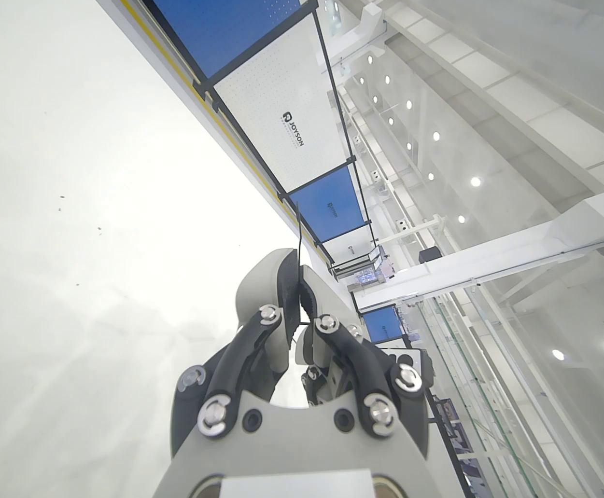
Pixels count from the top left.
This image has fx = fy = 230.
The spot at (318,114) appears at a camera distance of 211.7 centimetres.
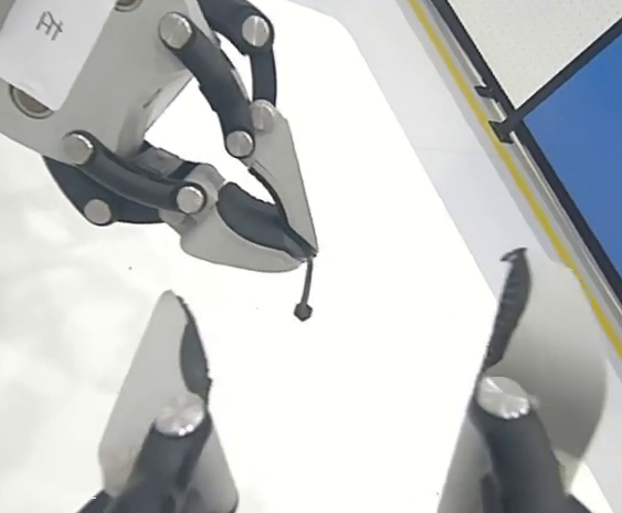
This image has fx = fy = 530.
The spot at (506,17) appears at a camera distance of 228.2 centimetres.
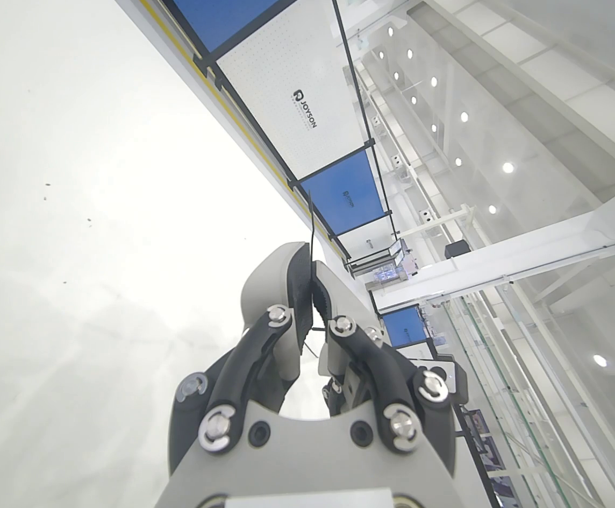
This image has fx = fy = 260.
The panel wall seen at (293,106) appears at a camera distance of 212.5 centimetres.
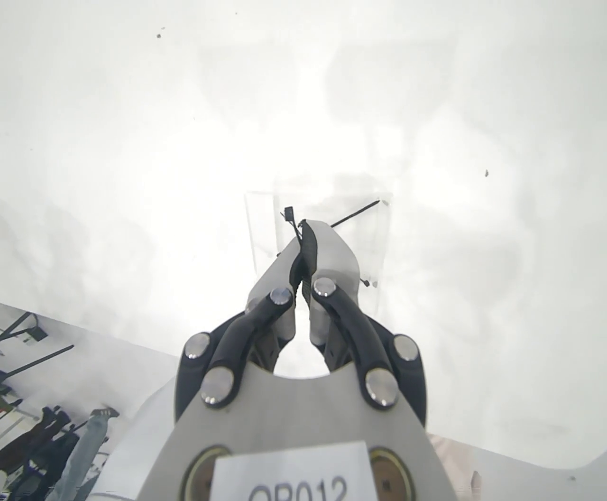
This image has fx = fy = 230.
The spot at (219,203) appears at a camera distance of 19.3 centimetres.
